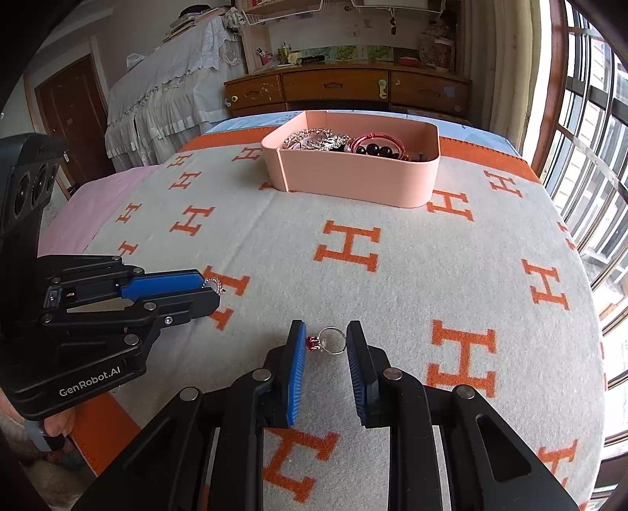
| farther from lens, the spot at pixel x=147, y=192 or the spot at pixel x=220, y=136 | The spot at pixel x=220, y=136. |
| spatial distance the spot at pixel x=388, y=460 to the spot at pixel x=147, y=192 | 454 millimetres. |
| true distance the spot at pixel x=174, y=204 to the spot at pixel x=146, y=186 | 151 millimetres. |
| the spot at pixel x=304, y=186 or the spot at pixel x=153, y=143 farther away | The spot at pixel x=153, y=143. |
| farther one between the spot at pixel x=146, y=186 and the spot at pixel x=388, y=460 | The spot at pixel x=146, y=186. |
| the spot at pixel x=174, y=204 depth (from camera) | 261 millimetres. |
